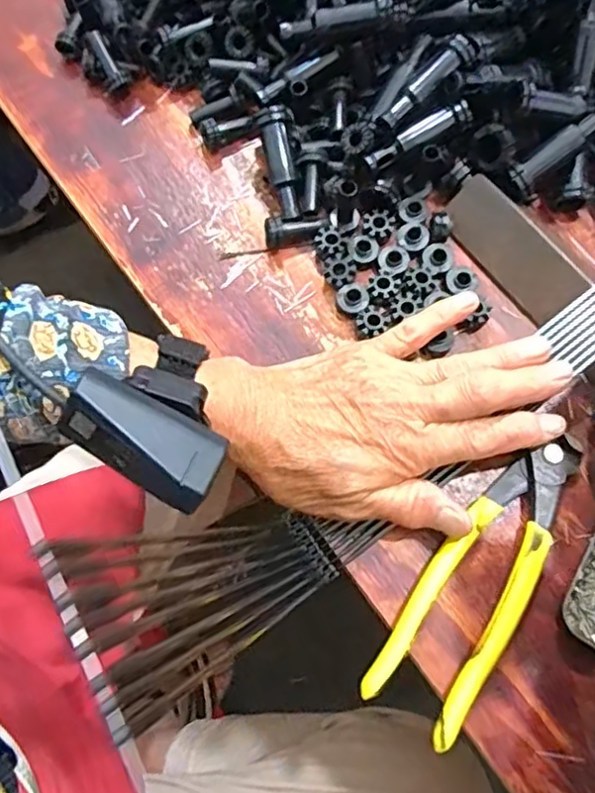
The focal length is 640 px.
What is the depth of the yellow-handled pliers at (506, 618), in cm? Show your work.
Edge pixels: (580, 457), (433, 728)
Actual size across the view ≈ 15.6 cm
Apparent size = √((580 − 433)² + (728 − 457)²) = 308 px
Depth = focal length × actual size / apparent size = 640 × 15.6 / 308 = 32.4 cm
